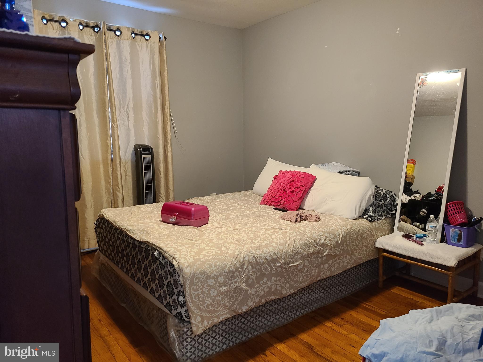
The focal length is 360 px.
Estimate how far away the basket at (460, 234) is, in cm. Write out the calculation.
Endpoints: (445, 234), (476, 234)
Real size ≈ 22.2 cm
Size in pixels = 476 - 445 = 31 px
Distance from the camera = focal length × real size / size in pixels = 360 × 22.2 / 31 = 257.8 cm
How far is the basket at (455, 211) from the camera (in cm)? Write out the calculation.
Endpoints: (453, 201), (459, 225)
Real size ≈ 17.9 cm
Size in pixels = √((459 - 453)² + (225 - 201)²) = 25 px
Distance from the camera = focal length × real size / size in pixels = 360 × 17.9 / 25 = 257.8 cm
